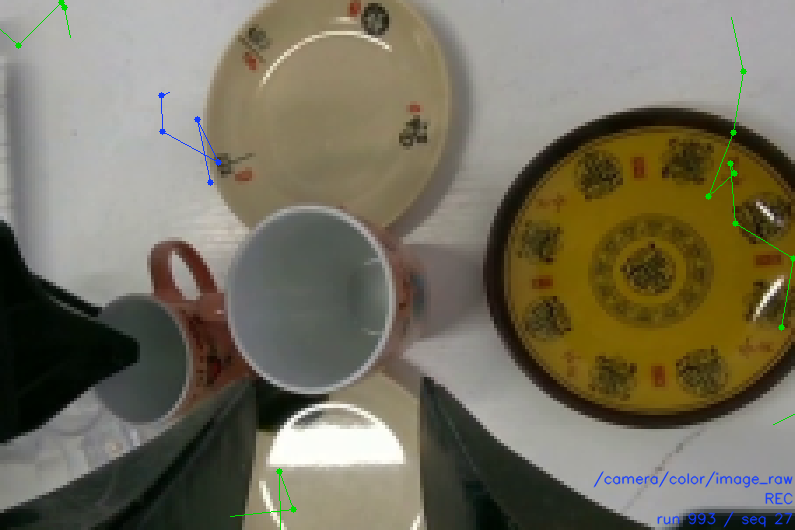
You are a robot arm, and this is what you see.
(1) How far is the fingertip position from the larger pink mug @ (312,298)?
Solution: Roughly 0.203m.
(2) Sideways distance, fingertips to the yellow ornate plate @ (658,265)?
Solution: 0.151m right, more or less.
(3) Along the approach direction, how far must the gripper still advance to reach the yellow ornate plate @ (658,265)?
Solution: 0.149m or so.
